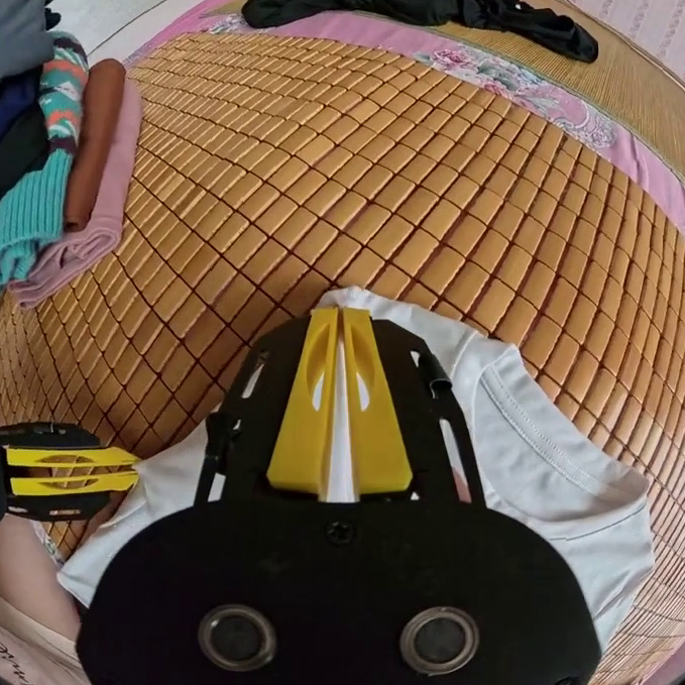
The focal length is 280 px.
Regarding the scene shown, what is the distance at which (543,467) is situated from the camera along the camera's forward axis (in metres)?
0.172

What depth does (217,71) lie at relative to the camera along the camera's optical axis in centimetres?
31.8

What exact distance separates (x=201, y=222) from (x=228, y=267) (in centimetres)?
6.9

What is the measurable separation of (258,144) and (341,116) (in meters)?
0.100

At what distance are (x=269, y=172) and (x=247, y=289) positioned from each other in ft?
0.424

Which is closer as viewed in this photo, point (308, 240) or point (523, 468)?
point (523, 468)

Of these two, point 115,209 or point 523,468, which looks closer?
point 523,468

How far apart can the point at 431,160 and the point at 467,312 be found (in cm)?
15.4

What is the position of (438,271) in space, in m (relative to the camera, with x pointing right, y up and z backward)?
(0.076, 0.055, -0.213)

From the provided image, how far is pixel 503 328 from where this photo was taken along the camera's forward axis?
0.199 metres

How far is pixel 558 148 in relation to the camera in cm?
21.9

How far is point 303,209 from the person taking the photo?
23.7 centimetres

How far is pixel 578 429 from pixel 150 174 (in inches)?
21.01

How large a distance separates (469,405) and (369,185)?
0.203 meters

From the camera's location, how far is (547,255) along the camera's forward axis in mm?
203

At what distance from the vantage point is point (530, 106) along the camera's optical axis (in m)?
0.234

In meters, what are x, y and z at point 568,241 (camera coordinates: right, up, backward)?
(0.209, 0.086, -0.202)

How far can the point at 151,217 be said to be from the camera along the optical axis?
0.855 feet

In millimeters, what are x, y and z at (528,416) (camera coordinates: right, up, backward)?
(135, -57, -181)

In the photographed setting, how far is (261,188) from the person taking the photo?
0.813 ft

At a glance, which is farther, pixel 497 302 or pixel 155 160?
pixel 155 160
